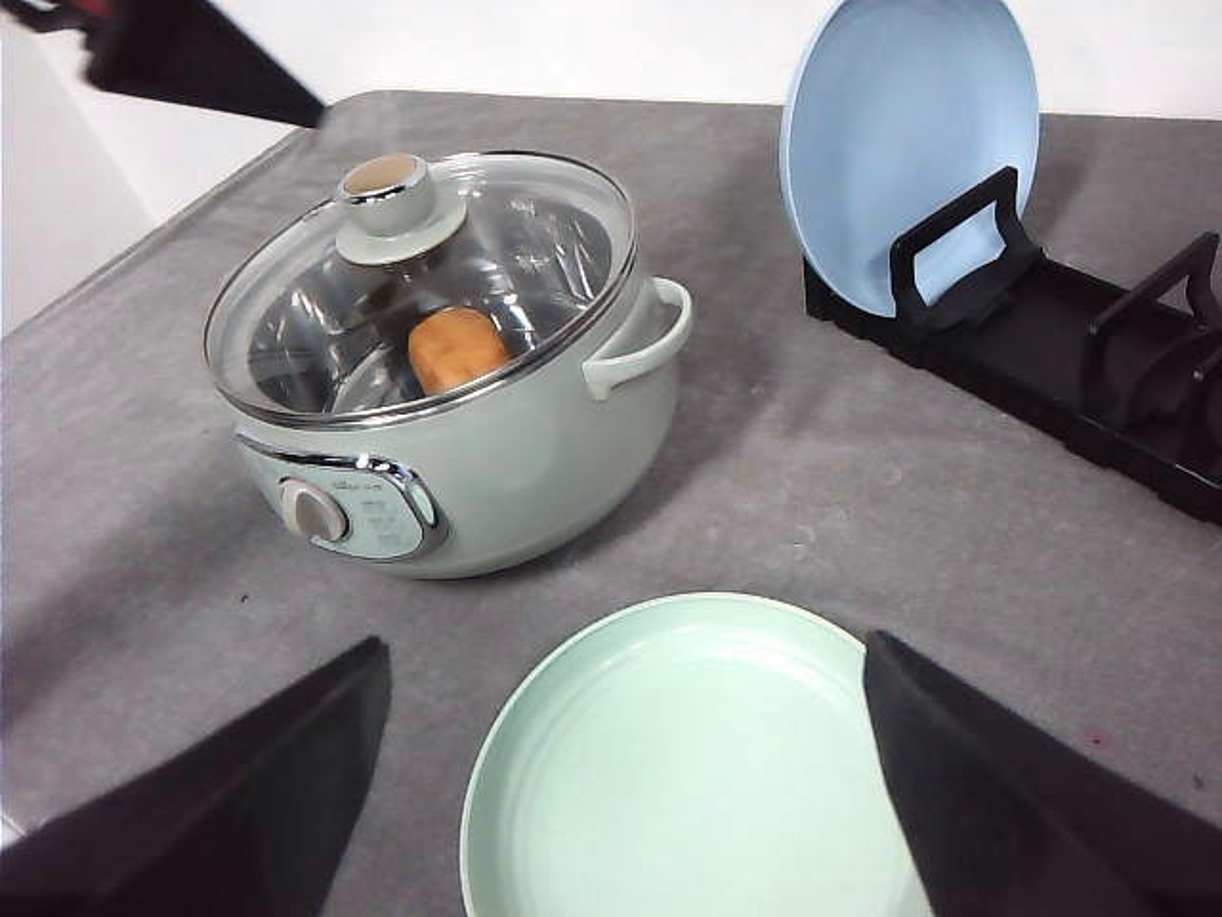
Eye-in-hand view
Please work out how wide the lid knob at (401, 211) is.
About 2.3 inches, judging by the image.
